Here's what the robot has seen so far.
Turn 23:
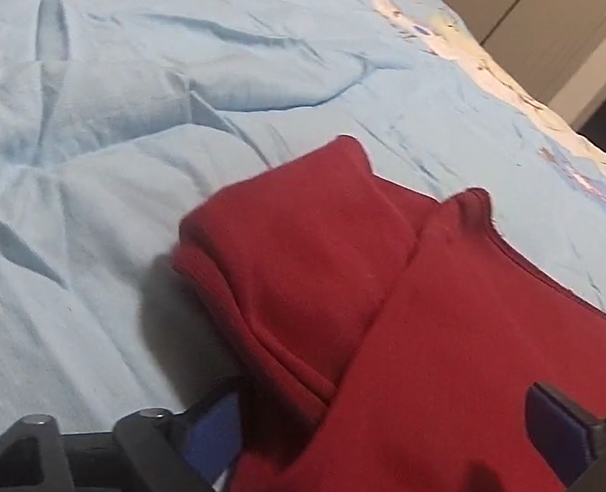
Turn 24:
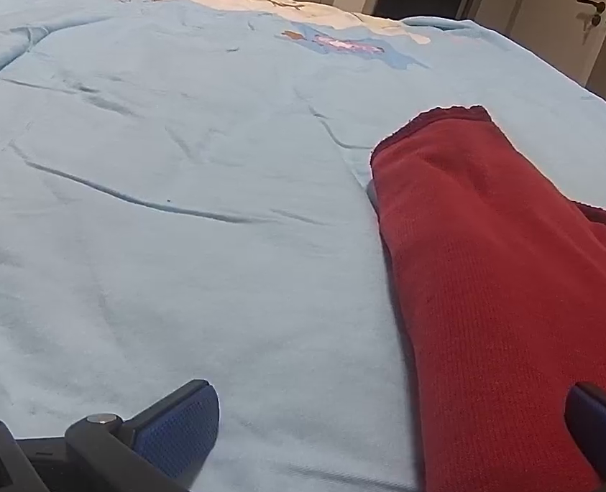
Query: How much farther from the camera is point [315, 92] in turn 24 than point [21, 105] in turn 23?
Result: 1.1 ft
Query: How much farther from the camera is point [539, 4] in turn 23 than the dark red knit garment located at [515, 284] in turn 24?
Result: 7.4 ft
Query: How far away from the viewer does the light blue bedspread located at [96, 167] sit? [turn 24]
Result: 0.9 ft
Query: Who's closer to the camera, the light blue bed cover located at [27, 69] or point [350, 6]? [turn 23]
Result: The light blue bed cover located at [27, 69]
